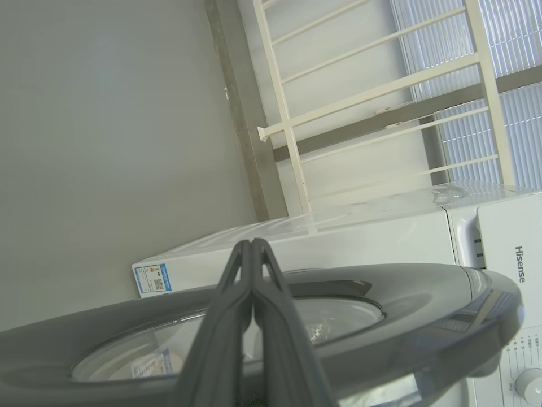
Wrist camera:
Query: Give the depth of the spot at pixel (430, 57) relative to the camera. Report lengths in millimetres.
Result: It's about 952 mm away.
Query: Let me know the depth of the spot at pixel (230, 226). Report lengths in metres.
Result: That's 1.043 m.
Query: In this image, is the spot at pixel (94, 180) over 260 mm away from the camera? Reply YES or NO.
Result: YES
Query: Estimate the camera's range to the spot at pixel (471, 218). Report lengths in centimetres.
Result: It's roughly 36.2 cm from the lens.
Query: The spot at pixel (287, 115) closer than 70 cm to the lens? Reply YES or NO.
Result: NO
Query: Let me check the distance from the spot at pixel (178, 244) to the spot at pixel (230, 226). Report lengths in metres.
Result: My estimate is 0.283 m.
